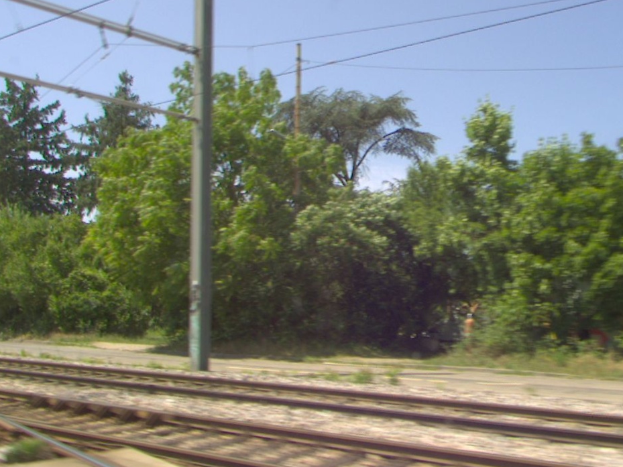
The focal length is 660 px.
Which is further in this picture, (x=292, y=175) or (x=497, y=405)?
(x=292, y=175)

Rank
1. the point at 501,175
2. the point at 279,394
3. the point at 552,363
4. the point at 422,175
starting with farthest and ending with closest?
the point at 422,175 > the point at 501,175 > the point at 552,363 > the point at 279,394

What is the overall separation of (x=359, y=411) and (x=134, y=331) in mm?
27067

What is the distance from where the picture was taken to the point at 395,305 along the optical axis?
24380 millimetres

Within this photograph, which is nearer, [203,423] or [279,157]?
[203,423]

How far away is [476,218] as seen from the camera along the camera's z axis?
72.9ft

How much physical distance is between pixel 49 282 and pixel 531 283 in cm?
2556

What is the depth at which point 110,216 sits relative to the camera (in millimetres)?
25745

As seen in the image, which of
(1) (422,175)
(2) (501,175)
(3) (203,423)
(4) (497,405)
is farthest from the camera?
(1) (422,175)

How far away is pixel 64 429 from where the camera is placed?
850 cm

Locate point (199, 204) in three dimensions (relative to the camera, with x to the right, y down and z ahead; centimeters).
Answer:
(-266, -65, 1658)

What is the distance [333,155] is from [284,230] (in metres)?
3.44

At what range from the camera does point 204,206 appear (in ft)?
54.8

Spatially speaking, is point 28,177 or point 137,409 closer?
point 137,409

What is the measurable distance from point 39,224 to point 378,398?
30.7m

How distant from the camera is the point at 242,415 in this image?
9.70 meters

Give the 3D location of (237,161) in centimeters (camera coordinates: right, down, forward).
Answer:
(-297, -280, 2793)

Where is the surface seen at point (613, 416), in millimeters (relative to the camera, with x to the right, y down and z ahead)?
(4423, 2563, 9023)

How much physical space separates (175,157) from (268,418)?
15.6m

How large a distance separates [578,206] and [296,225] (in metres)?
10.9

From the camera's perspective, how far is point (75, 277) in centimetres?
3454

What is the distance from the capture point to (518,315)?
60.9 feet

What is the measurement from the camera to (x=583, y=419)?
903 centimetres
